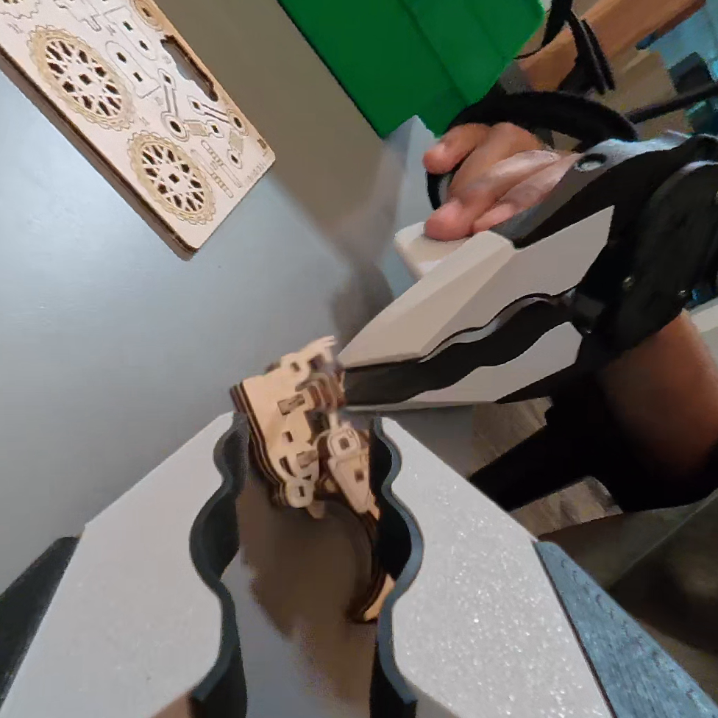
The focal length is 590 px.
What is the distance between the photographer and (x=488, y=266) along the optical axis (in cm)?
19.9

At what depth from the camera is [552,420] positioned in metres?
0.46

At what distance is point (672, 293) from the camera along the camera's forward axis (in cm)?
25.7

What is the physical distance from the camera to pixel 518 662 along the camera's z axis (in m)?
0.07

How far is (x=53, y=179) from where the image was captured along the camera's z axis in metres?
0.17

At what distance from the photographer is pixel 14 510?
0.383 ft

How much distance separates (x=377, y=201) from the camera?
1.148ft

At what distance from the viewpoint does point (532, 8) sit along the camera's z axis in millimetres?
338
